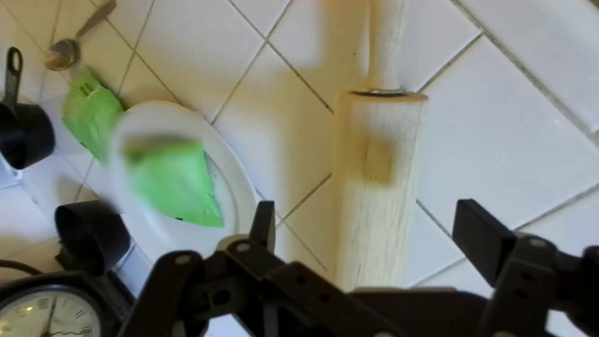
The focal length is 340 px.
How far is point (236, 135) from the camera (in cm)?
31.7
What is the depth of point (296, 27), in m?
0.26
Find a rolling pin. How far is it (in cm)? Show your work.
Pixel: (379, 113)
Opposite edges: (334, 140), (419, 150)
Apparent size = √((419 - 334)² + (150 - 140)²) = 86 px
True size ≈ 5.9 cm
Distance from the camera = focal length × true size / apparent size = 340 × 5.9 / 86 = 23.3 cm
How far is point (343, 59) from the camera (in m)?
0.25
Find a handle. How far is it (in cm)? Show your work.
Pixel: (387, 55)
Opposite edges: (369, 43), (399, 45)
Apparent size = √((399 - 369)² + (45 - 43)²) = 30 px
True size ≈ 2.0 cm
Distance from the camera = focal length × true size / apparent size = 340 × 2.0 / 30 = 22.7 cm
